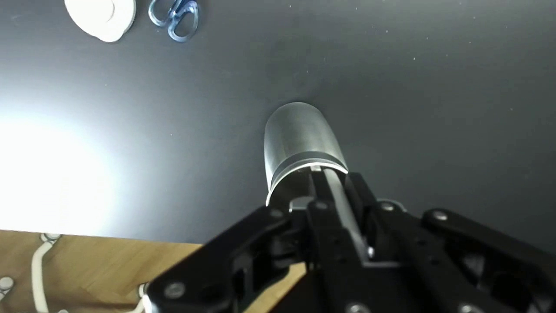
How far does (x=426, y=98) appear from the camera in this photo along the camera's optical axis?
474 mm

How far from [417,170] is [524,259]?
44.4 centimetres

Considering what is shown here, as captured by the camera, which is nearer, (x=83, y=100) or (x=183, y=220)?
(x=83, y=100)

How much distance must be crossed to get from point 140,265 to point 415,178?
136.1 cm

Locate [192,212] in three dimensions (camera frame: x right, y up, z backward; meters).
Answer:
(-0.146, -0.092, -0.534)

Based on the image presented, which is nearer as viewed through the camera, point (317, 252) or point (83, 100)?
point (317, 252)

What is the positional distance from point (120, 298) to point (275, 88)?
152.1 cm

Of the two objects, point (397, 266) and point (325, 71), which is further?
point (325, 71)

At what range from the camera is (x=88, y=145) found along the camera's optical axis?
1.604 feet

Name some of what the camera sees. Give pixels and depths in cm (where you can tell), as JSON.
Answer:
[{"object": "jar", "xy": [304, 135]}, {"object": "brush", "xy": [346, 213], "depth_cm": 14.4}]

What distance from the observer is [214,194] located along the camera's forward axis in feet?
1.718

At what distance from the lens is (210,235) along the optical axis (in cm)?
55.0

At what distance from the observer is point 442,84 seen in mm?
467

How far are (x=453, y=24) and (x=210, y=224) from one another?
47.5 centimetres

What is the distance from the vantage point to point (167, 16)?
42.4cm

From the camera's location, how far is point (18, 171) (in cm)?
50.2

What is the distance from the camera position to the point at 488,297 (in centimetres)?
7.4

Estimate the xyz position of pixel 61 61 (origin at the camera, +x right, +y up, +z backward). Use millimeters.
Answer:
(-304, 135, -444)
